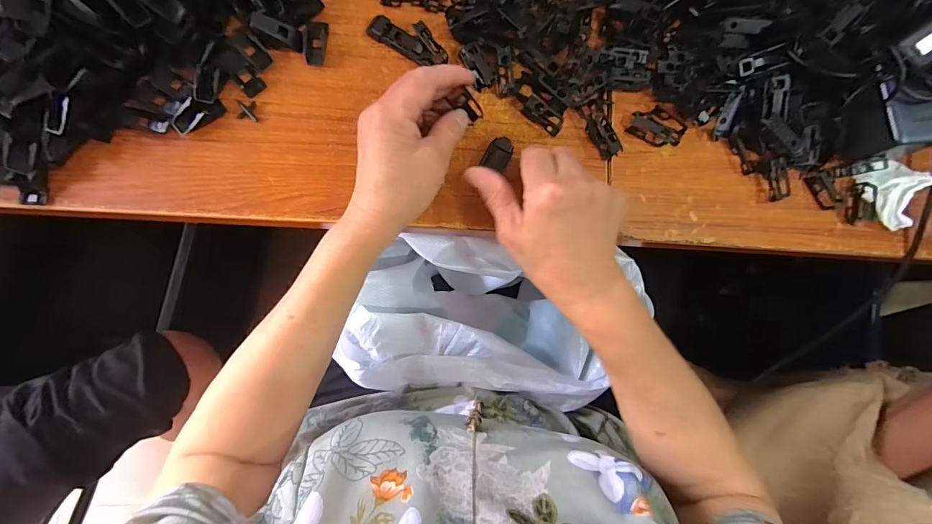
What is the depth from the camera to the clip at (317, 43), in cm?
35.3
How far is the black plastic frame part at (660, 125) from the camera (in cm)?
37.8
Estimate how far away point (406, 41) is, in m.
0.352
